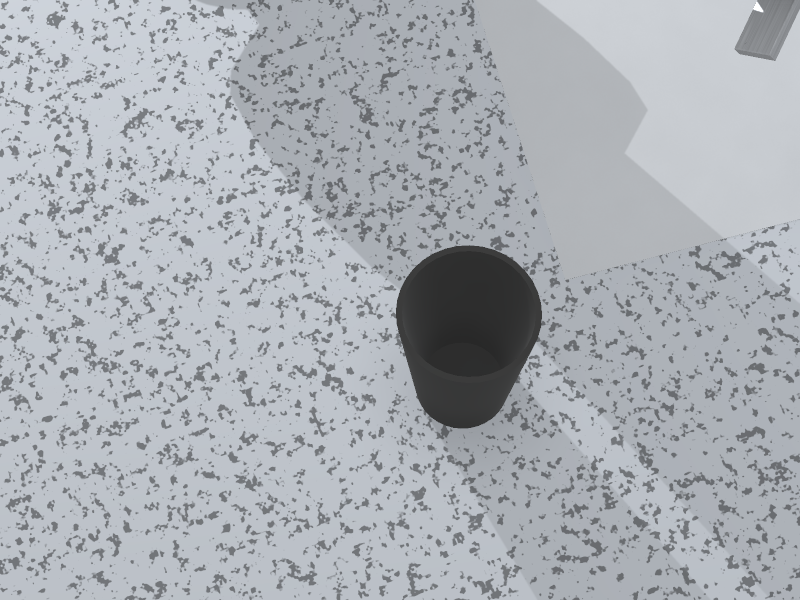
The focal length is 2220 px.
Operator: Is the cup located at [467, 331] less than 0.62 m away from where the picture was taken? (yes/no)
Robot: no
Operator: Would you say the spot at [734, 25] sits under 0.7 m away from the camera? (yes/no)
Robot: no
Operator: how far is the spot at [489, 339] from the cup located at [467, 331] in real life
Robot: 0.012 m
Operator: Find the depth of the spot at [790, 49].
Robot: 1.221 m
Operator: How far away does the spot at [428, 261] sit from the point where this was shot?
Robot: 1.061 m
Operator: I need the actual distance from the spot at [429, 393] to the spot at [749, 436], not the on-screen one.
Robot: 0.176 m
Operator: Find the distance between the spot at [749, 436] and the camera.
Robot: 1.145 m
Operator: Not the pixel distance, the real one: how far is the spot at [734, 25] from the spot at [790, 49]?
Robot: 0.033 m
